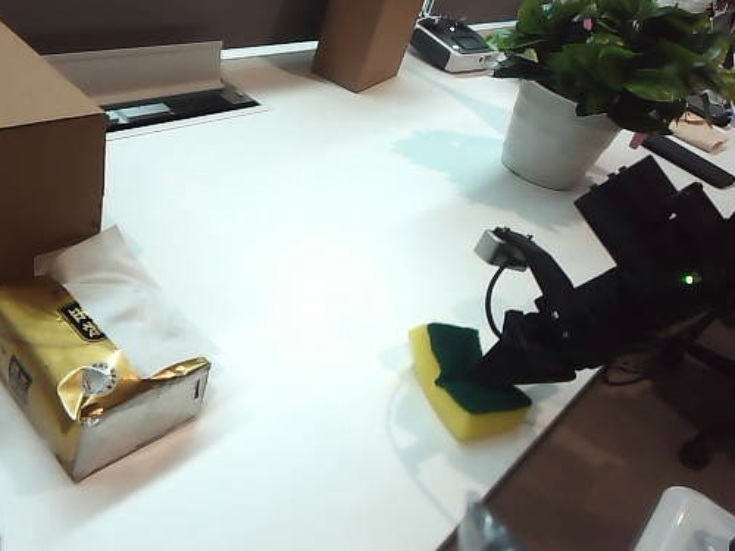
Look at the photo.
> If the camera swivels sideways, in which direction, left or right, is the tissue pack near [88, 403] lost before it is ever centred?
right
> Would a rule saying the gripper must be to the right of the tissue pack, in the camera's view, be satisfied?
yes
